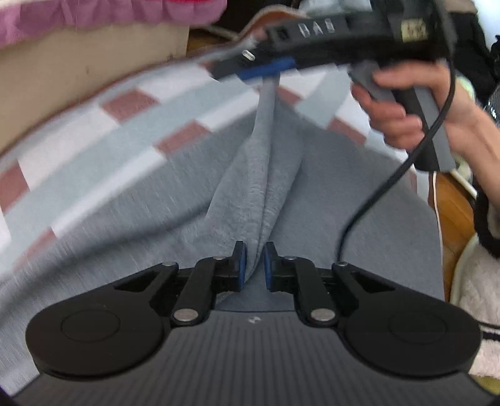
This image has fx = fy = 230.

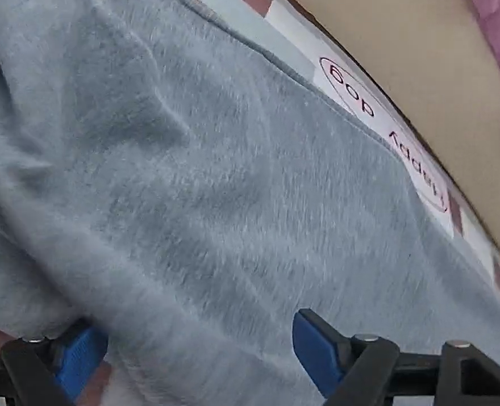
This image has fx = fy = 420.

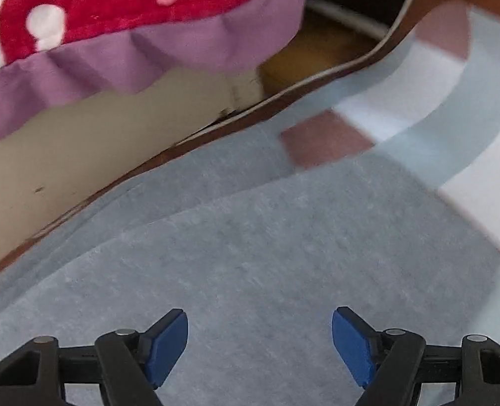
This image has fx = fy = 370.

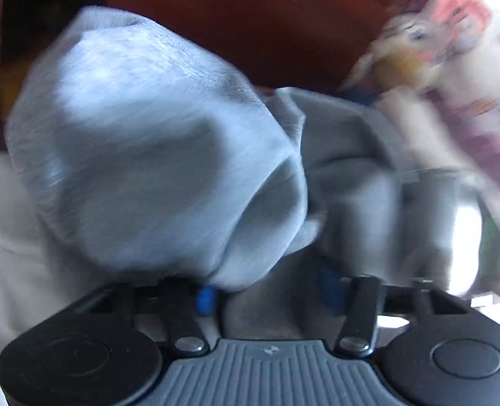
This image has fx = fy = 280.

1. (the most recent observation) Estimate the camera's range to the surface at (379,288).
8.5 centimetres.
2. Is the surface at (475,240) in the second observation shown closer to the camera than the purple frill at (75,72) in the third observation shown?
No.
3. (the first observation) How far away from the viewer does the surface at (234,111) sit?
30.6 centimetres.
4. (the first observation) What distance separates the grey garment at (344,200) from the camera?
21.8 centimetres.
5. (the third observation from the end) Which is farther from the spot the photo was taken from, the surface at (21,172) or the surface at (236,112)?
The surface at (236,112).
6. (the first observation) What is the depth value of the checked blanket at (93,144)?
21.1 centimetres.
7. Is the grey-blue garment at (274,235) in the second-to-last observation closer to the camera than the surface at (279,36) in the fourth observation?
Yes.
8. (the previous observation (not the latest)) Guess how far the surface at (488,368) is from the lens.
7.2 centimetres.
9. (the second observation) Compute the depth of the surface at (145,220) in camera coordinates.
17.5 centimetres.
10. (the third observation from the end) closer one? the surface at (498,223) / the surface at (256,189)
The surface at (256,189).
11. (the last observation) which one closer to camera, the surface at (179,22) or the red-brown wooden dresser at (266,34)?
The surface at (179,22).
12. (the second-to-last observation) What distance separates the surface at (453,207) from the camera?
23.0 centimetres.
